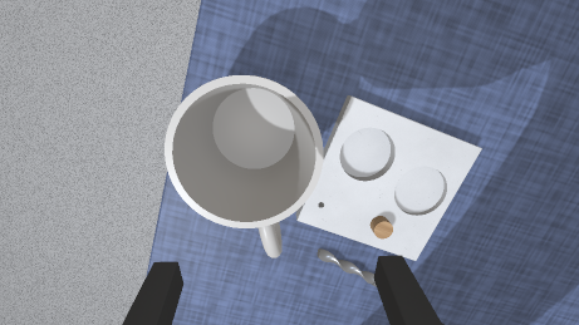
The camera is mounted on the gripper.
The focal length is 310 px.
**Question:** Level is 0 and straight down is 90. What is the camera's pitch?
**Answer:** 73 deg

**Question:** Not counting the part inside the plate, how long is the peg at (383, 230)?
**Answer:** 1.0 centimeters

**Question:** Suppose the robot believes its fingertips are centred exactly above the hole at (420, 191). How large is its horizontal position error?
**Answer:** 11.8 centimeters

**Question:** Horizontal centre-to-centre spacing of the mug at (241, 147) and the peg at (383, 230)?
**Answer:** 12.9 centimeters

